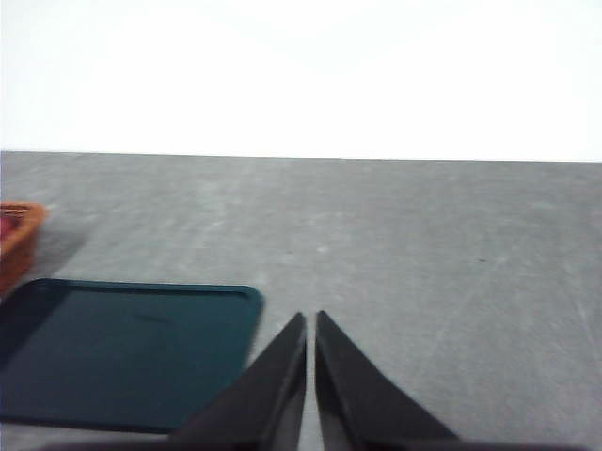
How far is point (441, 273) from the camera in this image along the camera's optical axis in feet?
1.528

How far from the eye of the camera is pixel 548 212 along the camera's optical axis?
22.34 inches

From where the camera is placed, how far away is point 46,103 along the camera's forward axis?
0.746 m

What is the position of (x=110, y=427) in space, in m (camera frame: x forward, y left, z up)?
(0.319, 0.148, -0.153)

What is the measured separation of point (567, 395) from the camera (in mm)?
335

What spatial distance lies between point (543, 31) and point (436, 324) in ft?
1.537

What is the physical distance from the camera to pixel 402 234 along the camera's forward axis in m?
0.533

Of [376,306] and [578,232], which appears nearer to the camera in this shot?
[376,306]

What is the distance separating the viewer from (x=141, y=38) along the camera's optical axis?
670 mm

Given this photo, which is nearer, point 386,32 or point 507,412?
point 507,412

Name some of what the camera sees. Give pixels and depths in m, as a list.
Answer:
- flat glossy black tray (123, 352): 0.381 m

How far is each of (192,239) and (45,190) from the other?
0.301 m

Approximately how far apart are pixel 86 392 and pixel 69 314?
0.356 feet

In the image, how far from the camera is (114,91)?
0.720 m

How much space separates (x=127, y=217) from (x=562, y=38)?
0.661 m

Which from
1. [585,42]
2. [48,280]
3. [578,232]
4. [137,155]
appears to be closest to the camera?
[48,280]

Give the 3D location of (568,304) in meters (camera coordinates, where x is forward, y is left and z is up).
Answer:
(0.420, -0.256, -0.080)

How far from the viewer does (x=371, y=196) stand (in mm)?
619
